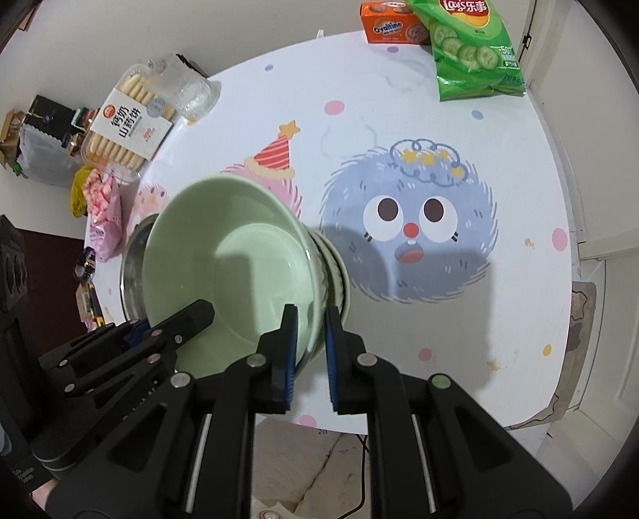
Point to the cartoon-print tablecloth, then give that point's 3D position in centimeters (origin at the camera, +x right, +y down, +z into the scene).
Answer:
(399, 132), at (9.6, -12.7, 22.7)

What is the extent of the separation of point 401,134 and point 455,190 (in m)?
0.082

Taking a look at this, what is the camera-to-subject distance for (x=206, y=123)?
331mm

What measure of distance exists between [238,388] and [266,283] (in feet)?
0.326

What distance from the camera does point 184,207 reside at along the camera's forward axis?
5.23 inches

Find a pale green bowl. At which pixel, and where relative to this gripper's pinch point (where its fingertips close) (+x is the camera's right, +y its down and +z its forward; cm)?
(248, 260), offset (-4.3, -3.1, 3.5)

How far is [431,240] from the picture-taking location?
0.208 metres

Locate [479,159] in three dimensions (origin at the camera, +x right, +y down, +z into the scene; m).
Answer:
(0.175, -0.095, 0.194)

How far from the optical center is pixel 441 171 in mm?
209

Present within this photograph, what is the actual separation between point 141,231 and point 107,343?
21.3 centimetres

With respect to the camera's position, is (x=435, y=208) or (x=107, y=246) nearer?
(x=435, y=208)

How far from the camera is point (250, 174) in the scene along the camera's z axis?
28.5cm

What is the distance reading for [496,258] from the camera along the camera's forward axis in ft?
0.600

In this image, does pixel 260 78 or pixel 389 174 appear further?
pixel 260 78

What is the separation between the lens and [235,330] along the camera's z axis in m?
0.166

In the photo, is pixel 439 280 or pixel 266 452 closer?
pixel 439 280

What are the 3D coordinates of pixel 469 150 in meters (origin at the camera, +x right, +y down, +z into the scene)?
(0.166, -0.105, 0.199)

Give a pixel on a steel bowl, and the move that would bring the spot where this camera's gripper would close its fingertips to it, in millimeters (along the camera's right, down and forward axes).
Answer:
(130, 260), offset (-264, -24, 163)

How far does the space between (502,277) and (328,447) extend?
0.401 meters

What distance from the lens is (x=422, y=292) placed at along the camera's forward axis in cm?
20.6
